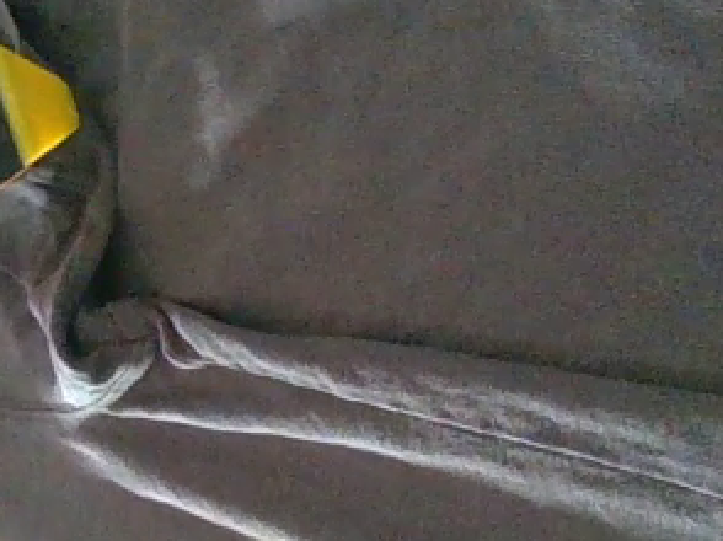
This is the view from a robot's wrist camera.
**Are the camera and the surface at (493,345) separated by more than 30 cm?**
No

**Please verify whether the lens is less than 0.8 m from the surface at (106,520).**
Yes

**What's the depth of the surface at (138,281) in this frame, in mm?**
319

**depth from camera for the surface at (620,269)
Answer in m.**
0.204

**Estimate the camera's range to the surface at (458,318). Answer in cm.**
23.5

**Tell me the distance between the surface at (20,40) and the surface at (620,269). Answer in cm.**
22.7

